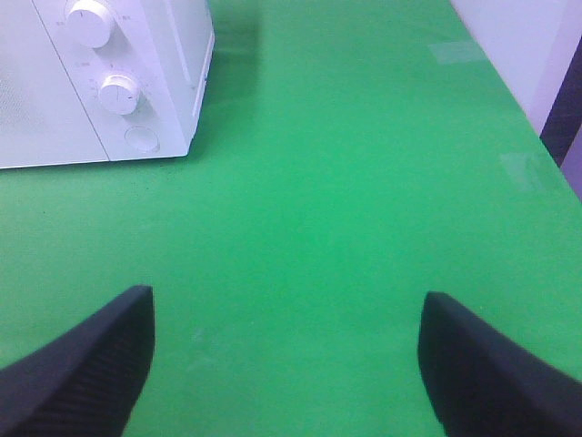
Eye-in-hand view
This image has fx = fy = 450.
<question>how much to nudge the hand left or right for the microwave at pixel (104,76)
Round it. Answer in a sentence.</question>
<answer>Seen from the wrist camera, the microwave at pixel (104,76) is offset from the fingertips by 18 centimetres left.</answer>
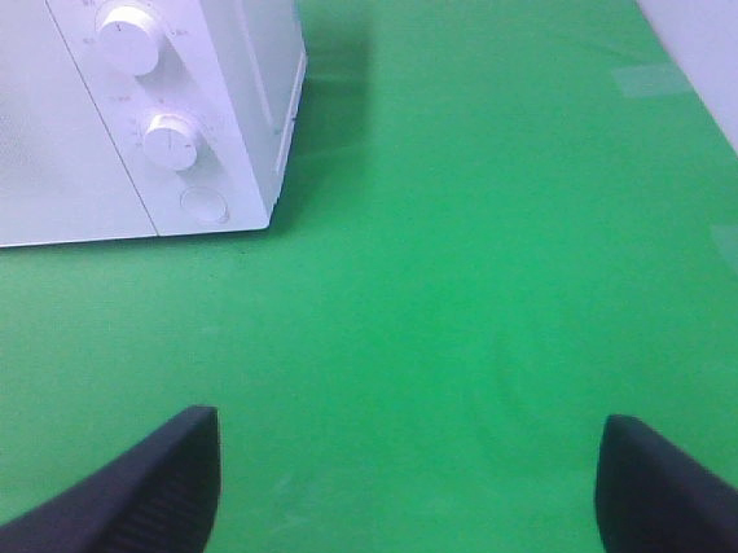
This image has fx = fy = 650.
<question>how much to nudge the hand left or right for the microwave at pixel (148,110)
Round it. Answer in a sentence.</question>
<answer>Seen from the wrist camera, the microwave at pixel (148,110) is offset from the fingertips by 18 centimetres left.</answer>
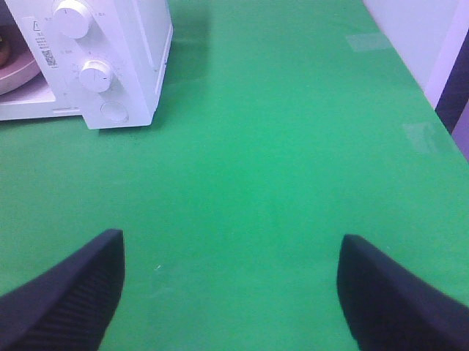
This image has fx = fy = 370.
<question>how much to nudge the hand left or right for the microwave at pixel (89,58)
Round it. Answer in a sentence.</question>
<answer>Seen from the wrist camera, the microwave at pixel (89,58) is offset from the fingertips by 17 centimetres left.</answer>
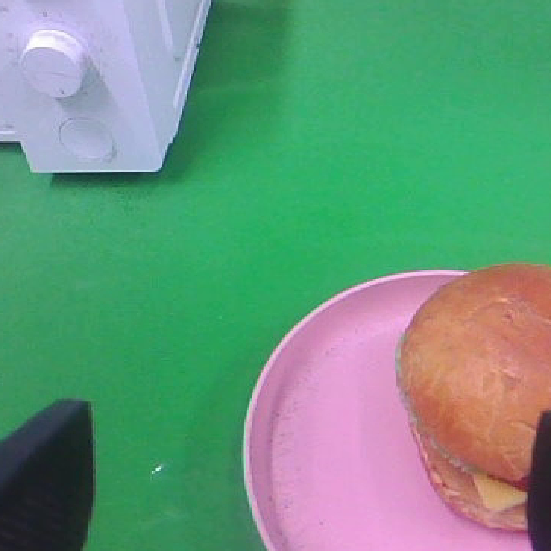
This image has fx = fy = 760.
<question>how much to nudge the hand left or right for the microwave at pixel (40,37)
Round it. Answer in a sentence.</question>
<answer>Seen from the wrist camera, the microwave at pixel (40,37) is offset from the fingertips by 16 centimetres left.</answer>
